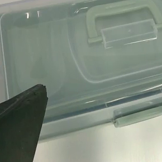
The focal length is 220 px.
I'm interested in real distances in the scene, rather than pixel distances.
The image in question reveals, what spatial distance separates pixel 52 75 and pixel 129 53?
0.111 meters

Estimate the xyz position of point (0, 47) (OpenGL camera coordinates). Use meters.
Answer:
(-0.117, 0.050, -0.334)

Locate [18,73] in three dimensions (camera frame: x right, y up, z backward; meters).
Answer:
(-0.087, 0.011, -0.320)

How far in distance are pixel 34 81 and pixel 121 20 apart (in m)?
0.151

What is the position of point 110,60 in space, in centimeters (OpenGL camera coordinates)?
(4.1, 2.9, -30.3)

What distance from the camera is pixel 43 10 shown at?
1.104 ft

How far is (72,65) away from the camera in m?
0.308

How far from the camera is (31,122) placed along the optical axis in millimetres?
129

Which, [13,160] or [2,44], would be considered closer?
[13,160]

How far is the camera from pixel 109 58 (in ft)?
0.998

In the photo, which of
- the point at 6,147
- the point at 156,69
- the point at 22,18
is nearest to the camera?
the point at 6,147

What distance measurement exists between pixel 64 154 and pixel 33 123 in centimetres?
35.6

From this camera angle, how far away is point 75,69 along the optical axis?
12.05 inches

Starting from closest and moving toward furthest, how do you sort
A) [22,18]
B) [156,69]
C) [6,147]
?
[6,147] < [156,69] < [22,18]

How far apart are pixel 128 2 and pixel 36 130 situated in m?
0.257

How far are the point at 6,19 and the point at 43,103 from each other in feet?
0.781

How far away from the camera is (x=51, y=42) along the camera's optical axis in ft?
1.058

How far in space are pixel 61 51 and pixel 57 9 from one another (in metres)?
0.070

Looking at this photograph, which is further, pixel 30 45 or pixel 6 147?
pixel 30 45

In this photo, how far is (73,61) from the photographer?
31.0cm

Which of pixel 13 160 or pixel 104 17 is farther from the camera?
pixel 104 17

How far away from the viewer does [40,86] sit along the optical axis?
0.467ft

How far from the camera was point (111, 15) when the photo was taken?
0.317 meters
